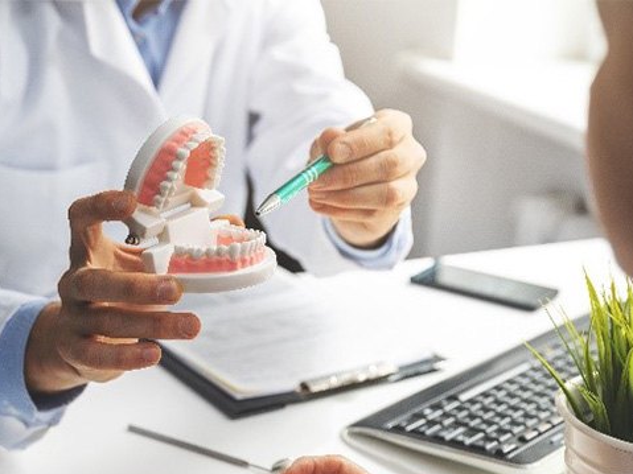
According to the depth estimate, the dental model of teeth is four feet from the camera.
